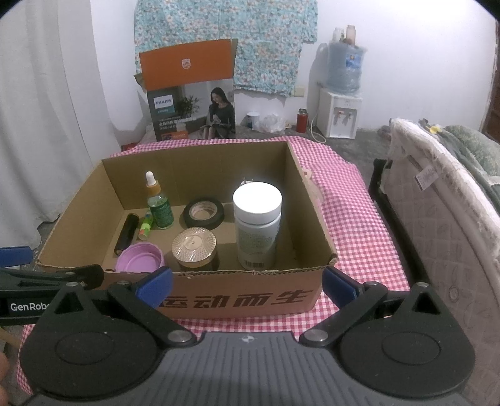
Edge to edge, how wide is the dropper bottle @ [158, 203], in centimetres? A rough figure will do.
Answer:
approximately 3 centimetres
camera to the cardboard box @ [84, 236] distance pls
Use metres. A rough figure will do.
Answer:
approximately 0.26 metres
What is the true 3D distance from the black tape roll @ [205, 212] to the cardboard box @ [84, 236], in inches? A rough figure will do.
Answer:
approximately 8 inches
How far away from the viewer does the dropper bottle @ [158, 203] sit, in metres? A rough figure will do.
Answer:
approximately 0.32 metres
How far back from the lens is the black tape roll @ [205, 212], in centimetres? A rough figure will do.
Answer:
approximately 38 centimetres
